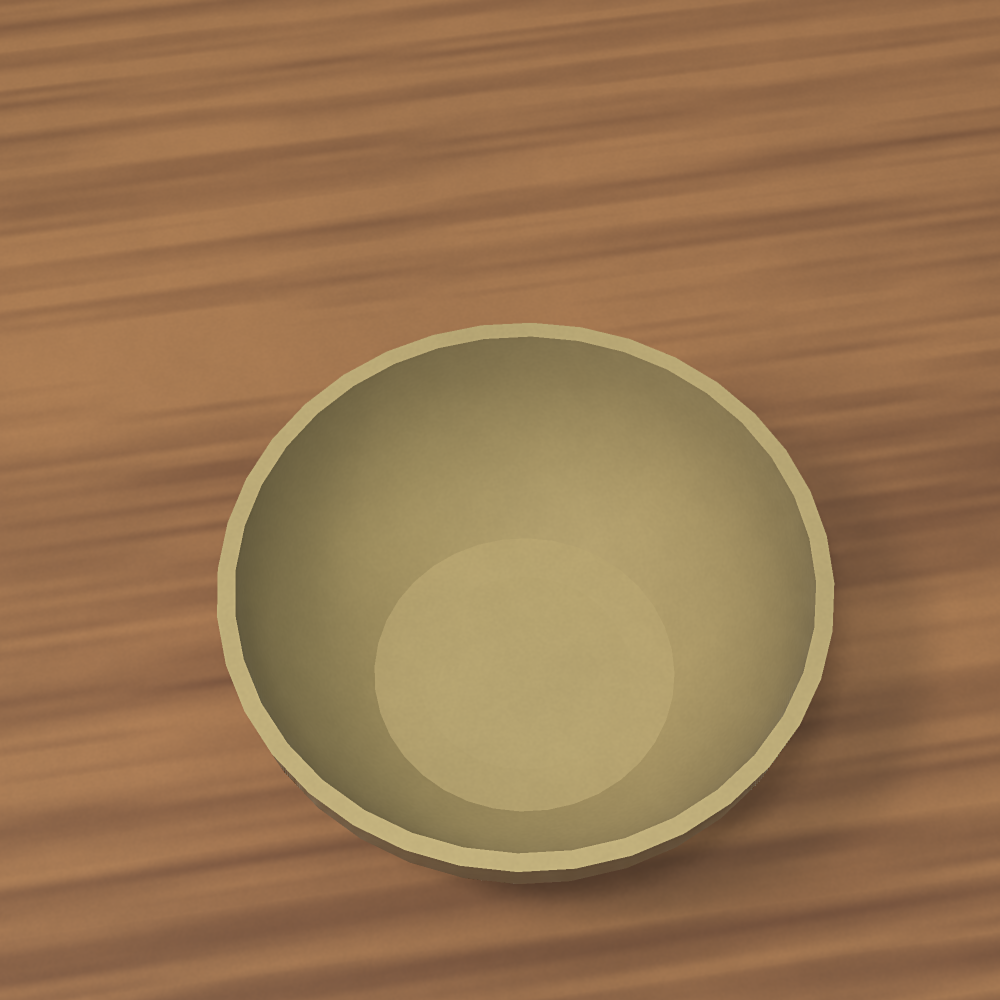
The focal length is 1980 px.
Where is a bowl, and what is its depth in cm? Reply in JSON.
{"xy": [525, 601], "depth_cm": 36.9}
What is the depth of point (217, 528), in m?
0.382
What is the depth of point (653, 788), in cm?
34.4
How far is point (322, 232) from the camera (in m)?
0.417
